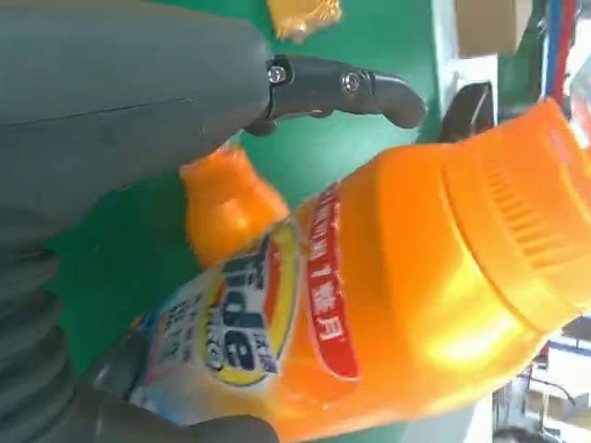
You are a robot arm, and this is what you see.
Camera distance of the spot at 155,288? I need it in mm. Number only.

293

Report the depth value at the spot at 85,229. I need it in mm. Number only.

253

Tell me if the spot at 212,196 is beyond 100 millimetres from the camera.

Yes.

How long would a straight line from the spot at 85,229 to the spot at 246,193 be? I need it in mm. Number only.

100

